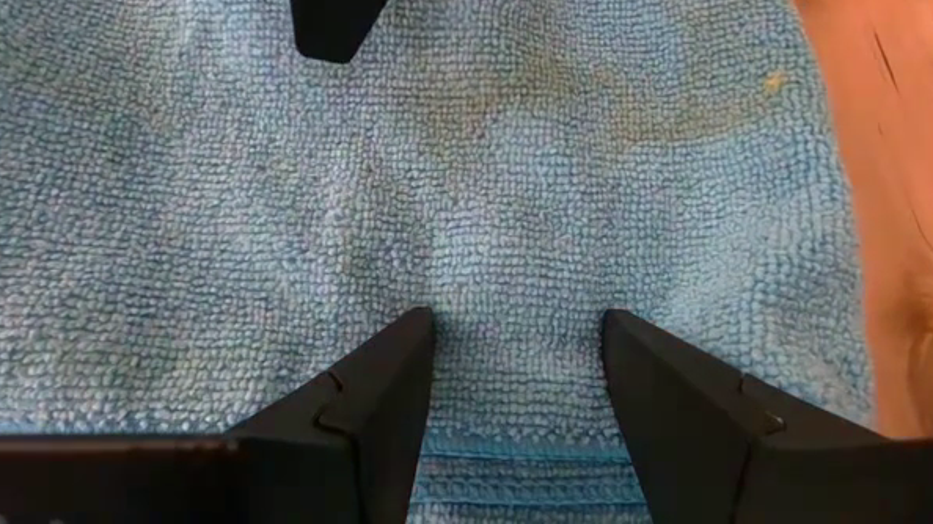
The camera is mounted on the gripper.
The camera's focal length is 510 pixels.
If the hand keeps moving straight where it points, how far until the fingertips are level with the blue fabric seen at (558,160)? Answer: 2.6 cm
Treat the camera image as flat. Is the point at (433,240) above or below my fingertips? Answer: Above
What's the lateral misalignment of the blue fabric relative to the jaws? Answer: 0.9 cm right
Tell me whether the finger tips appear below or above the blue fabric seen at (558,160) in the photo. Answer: Below
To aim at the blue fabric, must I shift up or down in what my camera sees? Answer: Up
